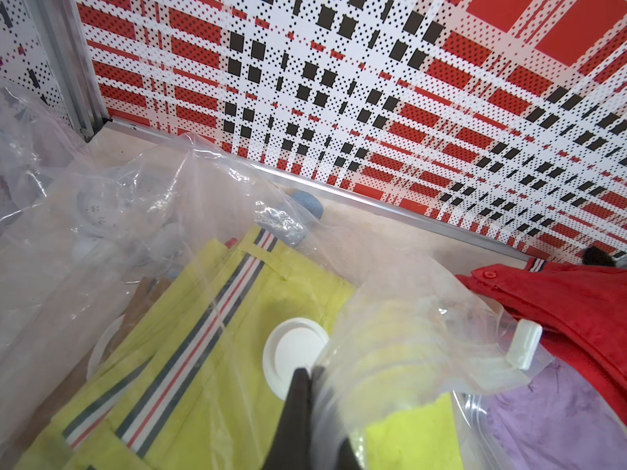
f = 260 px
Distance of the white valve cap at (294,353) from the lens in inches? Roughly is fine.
Approximately 8 inches.
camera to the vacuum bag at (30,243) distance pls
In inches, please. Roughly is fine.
Around 11 inches.
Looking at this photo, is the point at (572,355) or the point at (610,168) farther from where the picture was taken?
It's the point at (610,168).
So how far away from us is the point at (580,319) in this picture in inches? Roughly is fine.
8 inches, roughly.
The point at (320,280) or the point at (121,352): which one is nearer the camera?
The point at (121,352) is in front.
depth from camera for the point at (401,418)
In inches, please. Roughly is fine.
About 9 inches from the camera.
